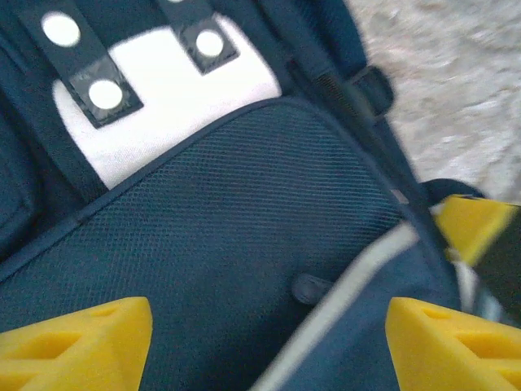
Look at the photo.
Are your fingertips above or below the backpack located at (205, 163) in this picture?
below

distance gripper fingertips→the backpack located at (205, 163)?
7.4 cm

